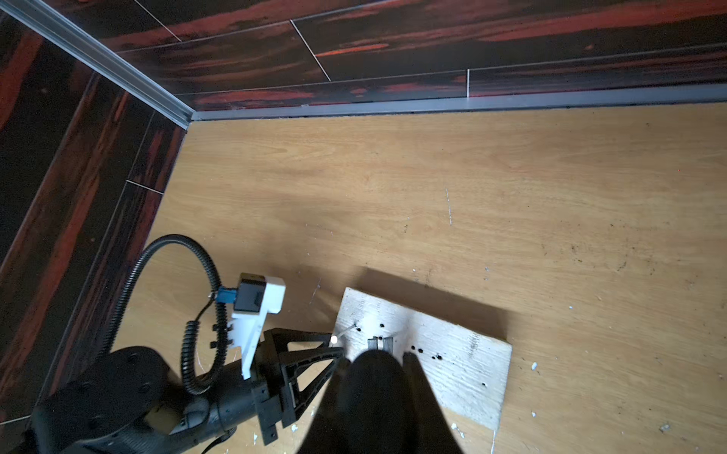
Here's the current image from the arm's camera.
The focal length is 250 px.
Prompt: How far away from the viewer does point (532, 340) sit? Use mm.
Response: 292 mm

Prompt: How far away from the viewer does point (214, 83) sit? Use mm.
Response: 519 mm

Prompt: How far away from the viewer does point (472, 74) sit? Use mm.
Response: 364 mm

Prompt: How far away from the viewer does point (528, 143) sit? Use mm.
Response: 348 mm

